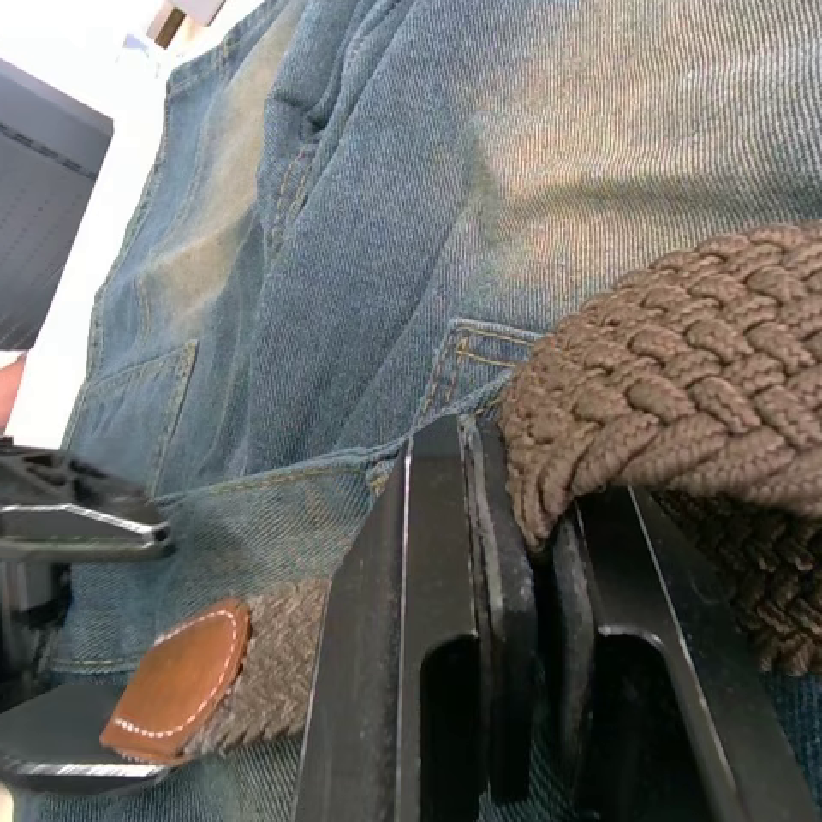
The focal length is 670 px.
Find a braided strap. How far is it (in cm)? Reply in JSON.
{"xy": [817, 372], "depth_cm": 5.8}
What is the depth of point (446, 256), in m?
0.146
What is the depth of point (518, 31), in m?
0.156
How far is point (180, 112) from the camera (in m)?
0.390
